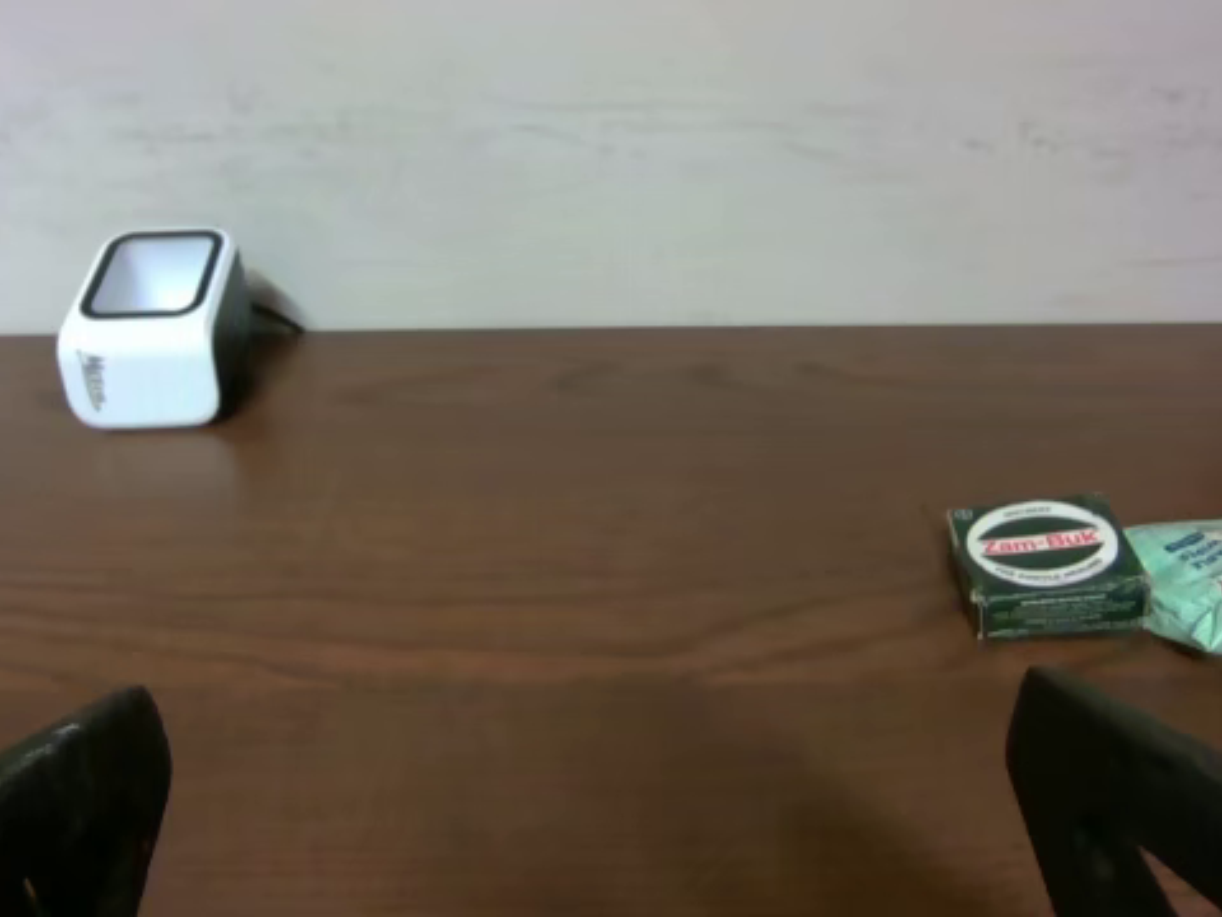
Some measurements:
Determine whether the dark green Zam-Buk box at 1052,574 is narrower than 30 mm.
nope
